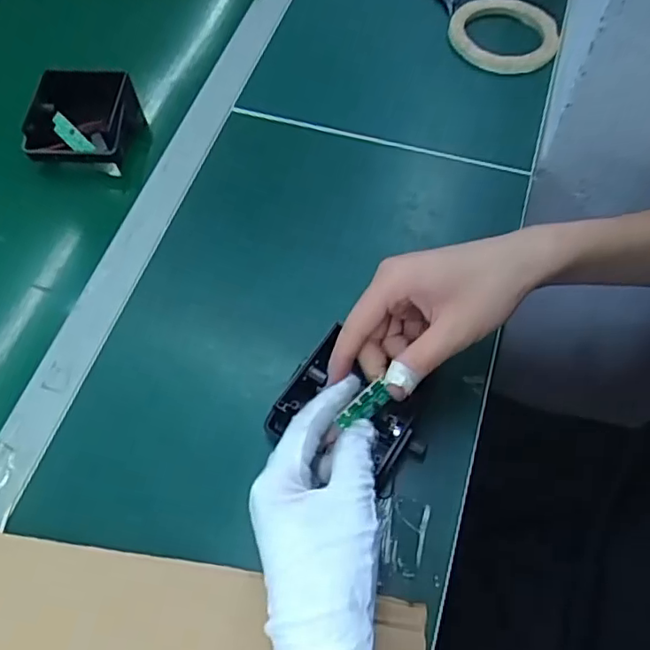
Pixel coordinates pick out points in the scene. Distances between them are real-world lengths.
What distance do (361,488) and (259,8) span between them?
2.019ft

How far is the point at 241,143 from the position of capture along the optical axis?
1.925ft

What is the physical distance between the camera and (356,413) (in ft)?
1.175

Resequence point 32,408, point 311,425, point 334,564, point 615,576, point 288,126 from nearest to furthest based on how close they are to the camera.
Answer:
point 334,564, point 311,425, point 32,408, point 615,576, point 288,126

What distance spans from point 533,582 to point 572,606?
0.115 feet

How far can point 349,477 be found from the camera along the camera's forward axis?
1.075ft

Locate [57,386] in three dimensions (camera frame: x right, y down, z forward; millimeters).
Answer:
(-211, 49, 450)

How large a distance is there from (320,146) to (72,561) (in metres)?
0.416

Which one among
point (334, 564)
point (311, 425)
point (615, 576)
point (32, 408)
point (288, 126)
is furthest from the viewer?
point (288, 126)

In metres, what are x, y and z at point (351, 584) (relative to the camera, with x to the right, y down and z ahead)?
(0.013, 0.134, 0.295)

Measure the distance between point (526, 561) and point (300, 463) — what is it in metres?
0.292

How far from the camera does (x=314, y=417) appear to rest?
336 millimetres

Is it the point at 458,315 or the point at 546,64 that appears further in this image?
the point at 546,64

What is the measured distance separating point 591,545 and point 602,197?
1.030 feet

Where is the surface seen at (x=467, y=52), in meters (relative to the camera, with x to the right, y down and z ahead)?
(0.148, -0.283, 0.603)

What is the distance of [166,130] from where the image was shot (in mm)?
606

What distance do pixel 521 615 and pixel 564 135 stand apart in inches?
16.51

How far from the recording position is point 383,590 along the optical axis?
0.371m

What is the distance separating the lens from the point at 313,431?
1.096ft

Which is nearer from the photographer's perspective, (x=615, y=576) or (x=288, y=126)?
(x=615, y=576)

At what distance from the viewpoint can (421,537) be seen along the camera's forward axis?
39.1cm

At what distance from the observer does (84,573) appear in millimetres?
374

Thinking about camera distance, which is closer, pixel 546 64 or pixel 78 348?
pixel 78 348
